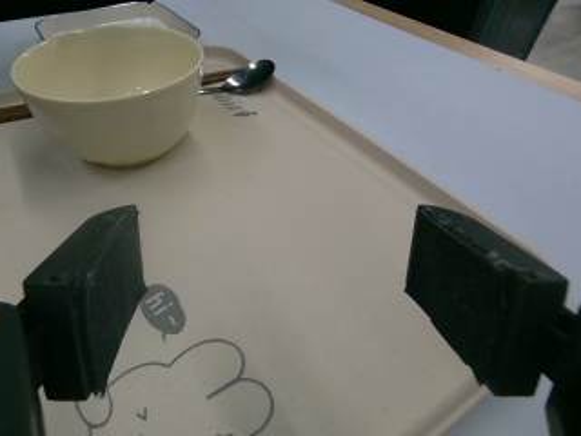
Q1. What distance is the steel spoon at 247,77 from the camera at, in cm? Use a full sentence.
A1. Along the camera's viewing axis, the steel spoon at 247,77 is 35.2 cm out.

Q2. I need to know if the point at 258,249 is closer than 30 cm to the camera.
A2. yes

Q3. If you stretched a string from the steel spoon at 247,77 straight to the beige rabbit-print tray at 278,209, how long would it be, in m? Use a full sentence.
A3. In the real scene, the steel spoon at 247,77 and the beige rabbit-print tray at 278,209 are separated by 0.162 m, point to point.

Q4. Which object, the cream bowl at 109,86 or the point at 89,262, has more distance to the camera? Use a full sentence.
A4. Between the cream bowl at 109,86 and the point at 89,262, the one lying at greater depth is the cream bowl at 109,86.

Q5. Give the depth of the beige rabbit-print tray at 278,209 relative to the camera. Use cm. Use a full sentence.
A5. The camera is separated from the beige rabbit-print tray at 278,209 by 25.0 cm.

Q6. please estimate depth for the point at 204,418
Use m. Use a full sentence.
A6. The z-distance from the camera to the point at 204,418 is 0.156 m.

